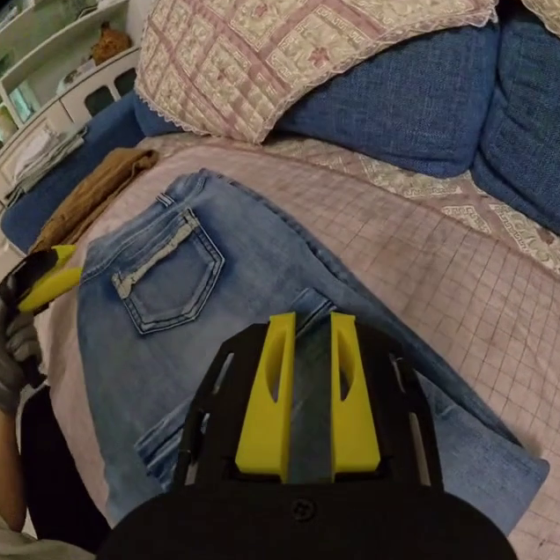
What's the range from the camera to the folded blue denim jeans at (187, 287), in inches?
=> 12.6 in, roughly.
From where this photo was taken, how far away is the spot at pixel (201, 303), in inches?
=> I'd say 11.8 in.
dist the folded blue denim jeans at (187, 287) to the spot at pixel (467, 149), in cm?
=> Looks like 47.7 cm.
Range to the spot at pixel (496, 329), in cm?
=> Its depth is about 19.5 cm.
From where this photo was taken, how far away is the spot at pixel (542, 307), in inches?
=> It's roughly 7.4 in from the lens.
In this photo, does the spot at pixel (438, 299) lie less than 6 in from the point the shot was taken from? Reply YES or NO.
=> NO
